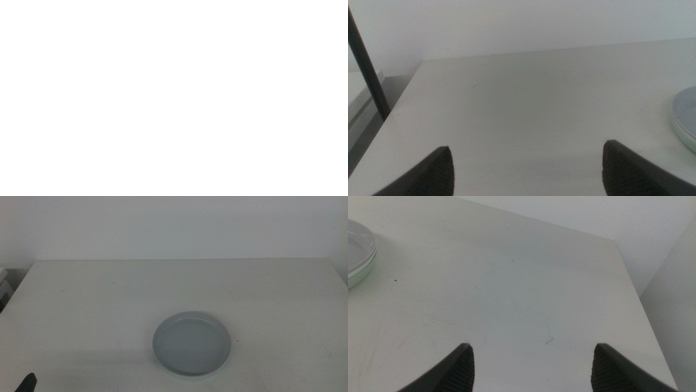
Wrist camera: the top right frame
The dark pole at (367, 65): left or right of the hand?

left

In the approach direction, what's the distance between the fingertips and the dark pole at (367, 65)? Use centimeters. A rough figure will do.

28

